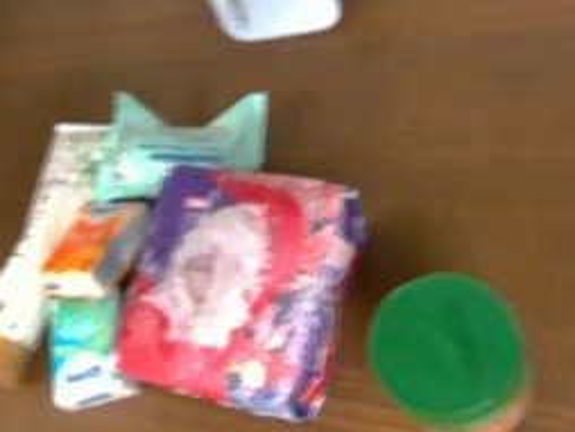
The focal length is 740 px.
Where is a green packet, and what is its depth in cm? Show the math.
Location: (146, 148)
Endpoints: (107, 147), (263, 147)
Apparent size = 263 - 107 = 156 px
Actual size ~ 11.1 cm
Depth = focal length * actual size / apparent size = 740 * 11.1 / 156 = 52.7 cm
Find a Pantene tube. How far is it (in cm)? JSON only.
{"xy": [5, 326], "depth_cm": 49.8}
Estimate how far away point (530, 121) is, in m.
0.445
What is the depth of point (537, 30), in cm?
46.8
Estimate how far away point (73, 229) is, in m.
0.519
